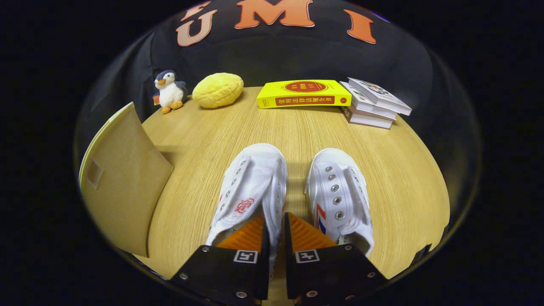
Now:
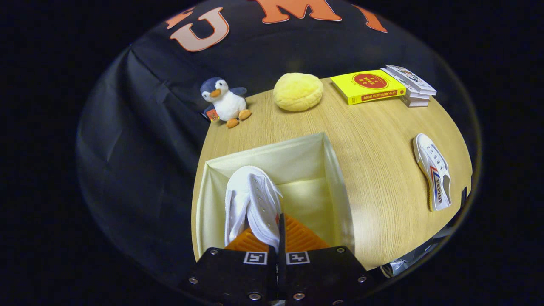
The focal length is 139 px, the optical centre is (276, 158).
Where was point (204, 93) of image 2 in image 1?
[155, 81]
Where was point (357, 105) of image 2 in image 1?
[269, 109]
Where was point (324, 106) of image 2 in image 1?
[234, 107]
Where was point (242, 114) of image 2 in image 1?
[174, 104]
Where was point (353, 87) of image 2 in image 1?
[275, 90]
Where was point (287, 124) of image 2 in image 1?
[191, 117]
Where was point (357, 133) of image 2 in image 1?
[237, 134]
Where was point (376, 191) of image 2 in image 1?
[203, 202]
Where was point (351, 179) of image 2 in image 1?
[189, 177]
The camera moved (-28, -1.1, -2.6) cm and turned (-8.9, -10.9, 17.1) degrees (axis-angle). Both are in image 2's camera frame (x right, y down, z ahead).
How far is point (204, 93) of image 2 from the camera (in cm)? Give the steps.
Match in image 1: (155, 81)
Lens distortion: too large to triangulate
Depth ≈ 38.0 cm
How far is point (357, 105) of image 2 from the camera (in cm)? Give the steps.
Match in image 1: (269, 109)
Lens distortion: too large to triangulate
Depth ≈ 38.1 cm
